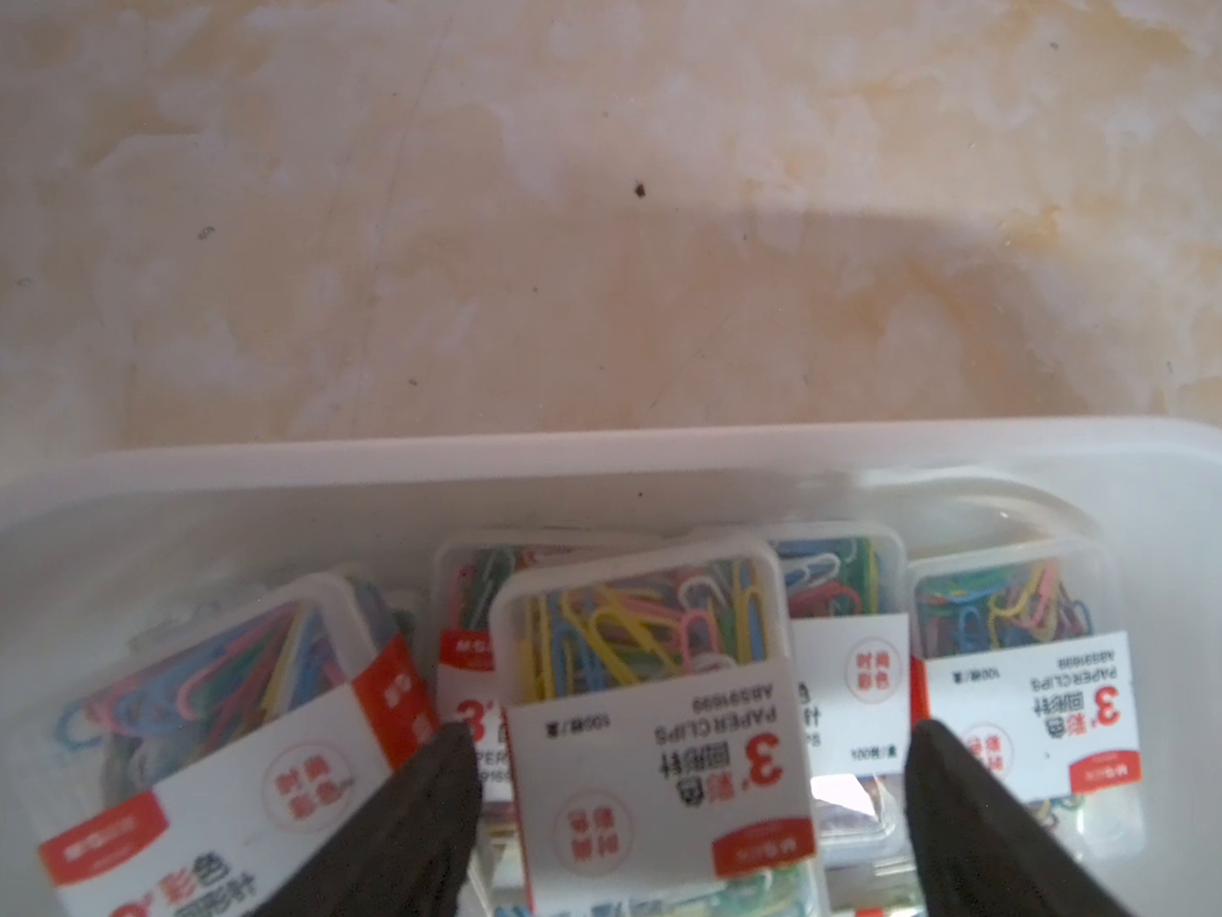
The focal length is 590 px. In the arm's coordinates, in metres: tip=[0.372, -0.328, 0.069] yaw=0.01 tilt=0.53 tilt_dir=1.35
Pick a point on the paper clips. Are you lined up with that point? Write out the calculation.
Paper clips: pixel (649, 673)
Spot straight below the gripper: (685, 741)
Gap right in the picture ≈ -0.005 m
Gap up in the picture ≈ 0.010 m
Picture right, in the arm's axes = (cos(yaw), sin(yaw)) = (cos(0.01), sin(0.01)) = (1.000, 0.010)
Picture up, in the arm's axes = (-sin(yaw), cos(yaw)) = (-0.010, 1.000)
Move = gap right × picture right + gap up × picture up = -0.005 × (1.000, 0.010) + 0.010 × (-0.010, 1.000) = (-0.005, 0.010) m
Goal = tip + move = (0.372, -0.328) + (-0.005, 0.010) = (0.367, -0.318) m
Distance to move = √((-0.005)² + 0.010²) = 0.011 m
Lined up (within 0.02 m)? 0.011 < 0.02, so yes
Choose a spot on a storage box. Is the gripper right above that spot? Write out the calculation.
Storage box: pixel (1202, 483)
Spot straight below the gripper: (685, 741)
Gap right in the picture ≈ 0.092 m
Gap up in the picture ≈ 0.040 m
Picture right, in the arm's axes = (cos(yaw), sin(yaw)) = (cos(0.01), sin(0.01)) = (1.000, 0.010)
Picture up, in the arm's axes = (-sin(yaw), cos(yaw)) = (-0.010, 1.000)
Move = gap right × picture right + gap up × picture up = 0.092 × (1.000, 0.010) + 0.040 × (-0.010, 1.000) = (0.092, 0.041) m
Goal = tip + move = (0.372, -0.328) + (0.092, 0.041) = (0.464, -0.287) m
Distance to move = √(0.092² + 0.041²) = 0.101 m
Lined up (within 0.02 m)? 0.101 ≥ 0.02, so no
